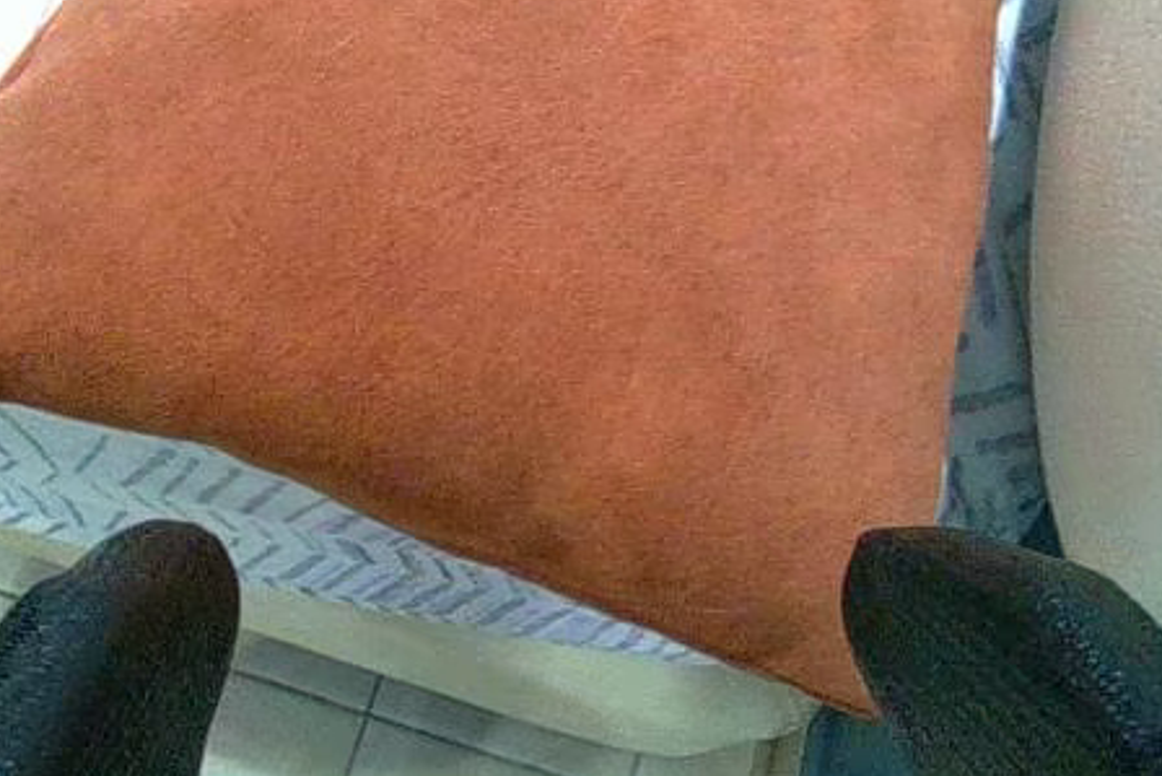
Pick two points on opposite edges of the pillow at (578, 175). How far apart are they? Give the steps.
Actual size ≈ 20.2 cm
Edge pixels: (66, 4), (959, 302)
Size in the image = √((959 - 66)² + (302 - 4)²) = 941 px
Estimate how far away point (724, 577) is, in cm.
21.5
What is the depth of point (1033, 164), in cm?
28.3
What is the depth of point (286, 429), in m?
0.205
